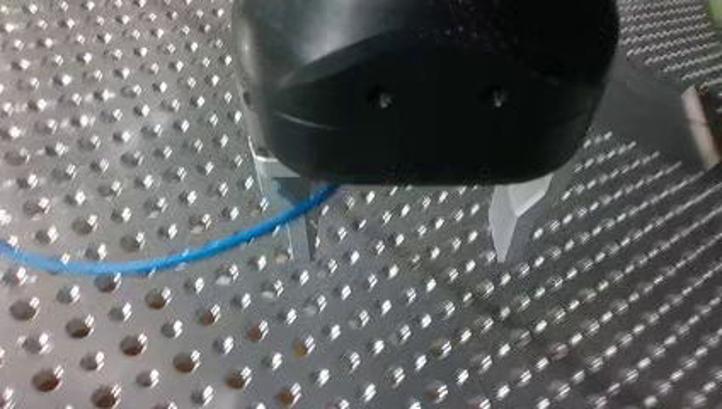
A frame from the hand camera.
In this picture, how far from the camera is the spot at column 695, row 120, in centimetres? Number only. 44.2
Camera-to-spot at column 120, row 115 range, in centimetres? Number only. 25.2
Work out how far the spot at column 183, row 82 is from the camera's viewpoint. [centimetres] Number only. 27.9
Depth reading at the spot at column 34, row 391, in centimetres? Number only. 17.7
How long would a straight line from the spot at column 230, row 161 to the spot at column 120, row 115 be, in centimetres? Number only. 5.7
